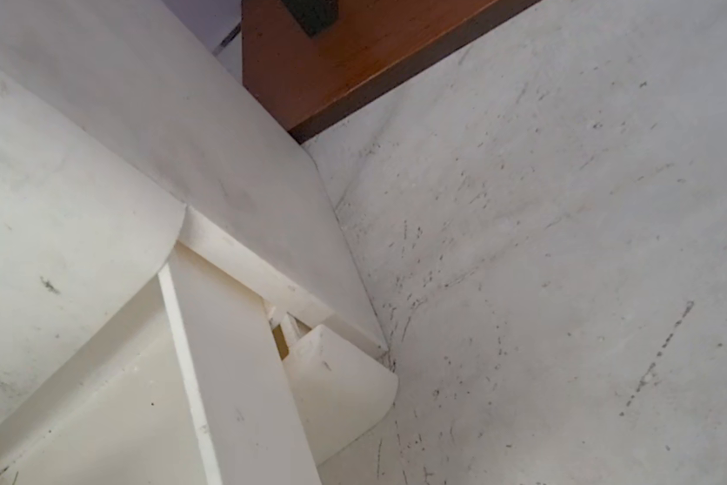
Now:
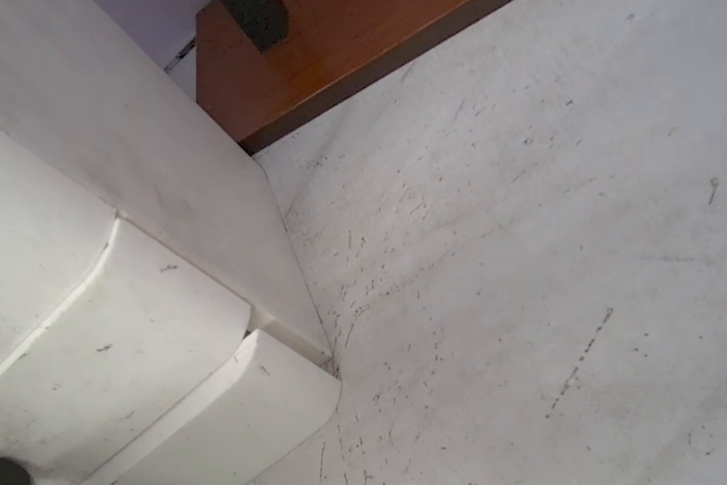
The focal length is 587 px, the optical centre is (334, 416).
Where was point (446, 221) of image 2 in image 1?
[508, 210]
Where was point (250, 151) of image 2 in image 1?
[300, 139]
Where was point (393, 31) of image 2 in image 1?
[450, 13]
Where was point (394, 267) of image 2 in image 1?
[453, 259]
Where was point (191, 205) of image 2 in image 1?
[252, 198]
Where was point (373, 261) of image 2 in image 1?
[430, 252]
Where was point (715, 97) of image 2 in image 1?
out of view
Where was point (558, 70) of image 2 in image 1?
[630, 50]
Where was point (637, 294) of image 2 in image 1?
[720, 286]
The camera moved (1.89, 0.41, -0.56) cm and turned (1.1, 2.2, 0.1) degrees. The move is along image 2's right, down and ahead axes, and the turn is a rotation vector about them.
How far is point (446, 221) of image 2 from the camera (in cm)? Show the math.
Match in image 1: (508, 210)
Lens distortion: small, but non-square pixels can throw off triangulation
Depth ~ 32.7 cm
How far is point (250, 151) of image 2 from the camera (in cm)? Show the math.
Match in image 1: (300, 139)
Lens distortion: small, but non-square pixels can throw off triangulation
Depth ~ 42.0 cm
